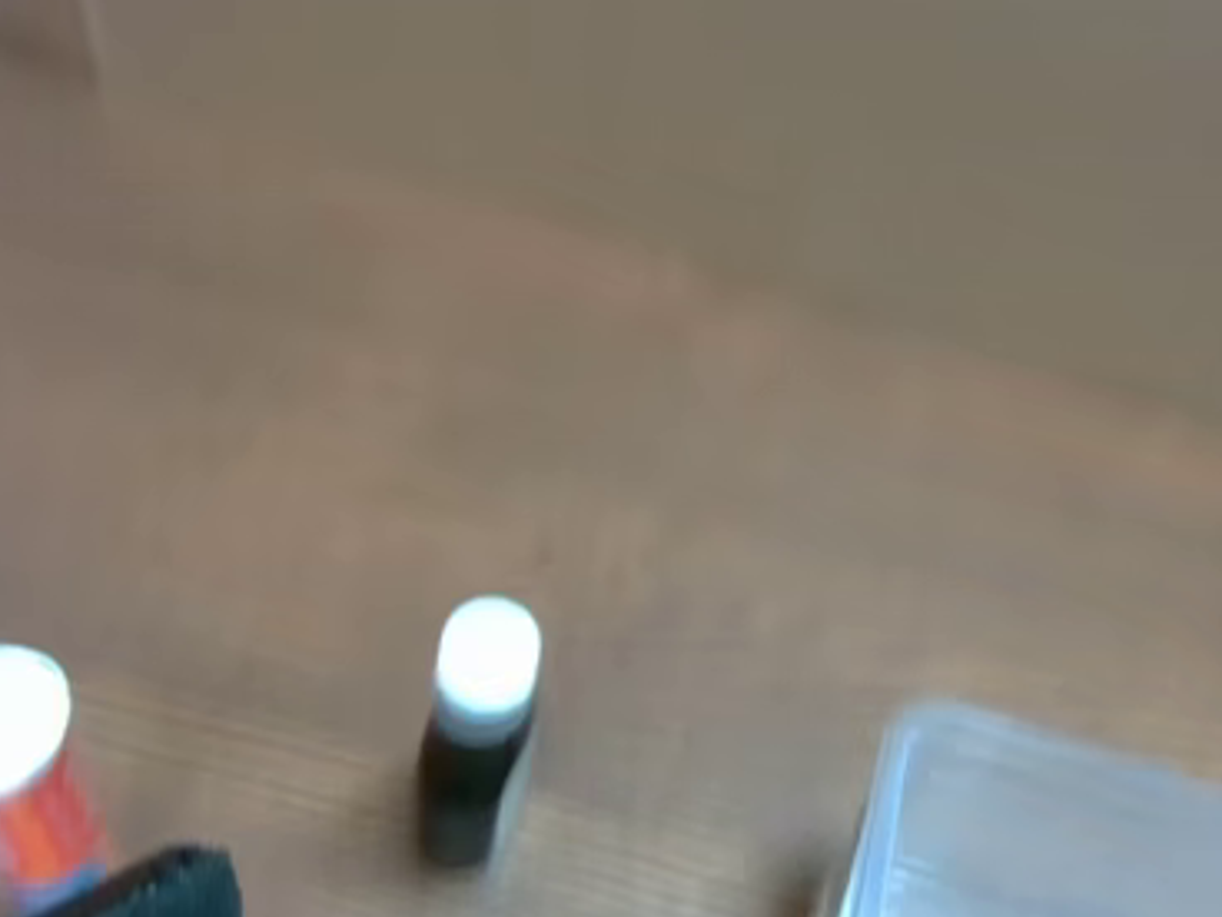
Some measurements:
Q: To grasp the dark bottle, what opening width is needed?
A: About 3.1 cm across.
